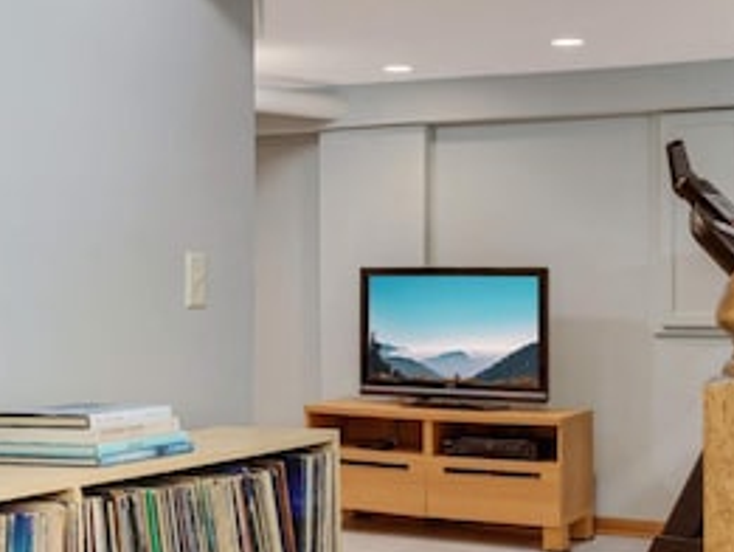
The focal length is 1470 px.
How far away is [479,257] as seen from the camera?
7929mm

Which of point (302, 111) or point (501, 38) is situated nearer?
point (501, 38)

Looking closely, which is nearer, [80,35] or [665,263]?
[80,35]

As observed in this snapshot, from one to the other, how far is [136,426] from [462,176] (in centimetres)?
553

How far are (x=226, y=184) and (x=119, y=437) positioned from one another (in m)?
1.02

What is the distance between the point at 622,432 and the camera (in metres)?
7.55

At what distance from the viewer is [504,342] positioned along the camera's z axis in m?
7.36

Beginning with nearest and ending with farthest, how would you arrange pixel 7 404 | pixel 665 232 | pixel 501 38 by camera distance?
pixel 7 404, pixel 501 38, pixel 665 232

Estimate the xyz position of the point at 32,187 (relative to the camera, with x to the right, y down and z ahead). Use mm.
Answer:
(-637, -169, 2756)

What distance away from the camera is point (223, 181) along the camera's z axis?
11.1 feet

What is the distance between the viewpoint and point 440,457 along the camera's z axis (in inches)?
285

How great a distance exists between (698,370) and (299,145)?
8.73 feet

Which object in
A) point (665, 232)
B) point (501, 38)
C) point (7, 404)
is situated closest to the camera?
point (7, 404)

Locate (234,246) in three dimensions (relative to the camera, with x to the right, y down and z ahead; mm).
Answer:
(-311, -69, 3432)

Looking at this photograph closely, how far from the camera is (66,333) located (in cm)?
285

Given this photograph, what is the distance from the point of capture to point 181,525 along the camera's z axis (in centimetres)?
263

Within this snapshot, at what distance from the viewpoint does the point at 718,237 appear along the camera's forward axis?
17.9 ft

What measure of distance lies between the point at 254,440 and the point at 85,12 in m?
0.93

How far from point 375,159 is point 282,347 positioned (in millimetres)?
1336

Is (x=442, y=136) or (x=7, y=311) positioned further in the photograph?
(x=442, y=136)

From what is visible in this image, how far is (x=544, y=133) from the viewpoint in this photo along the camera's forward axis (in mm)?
7775

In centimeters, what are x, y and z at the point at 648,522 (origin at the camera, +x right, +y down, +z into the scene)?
(140, 124, 749)

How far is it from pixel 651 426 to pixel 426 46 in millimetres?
2324
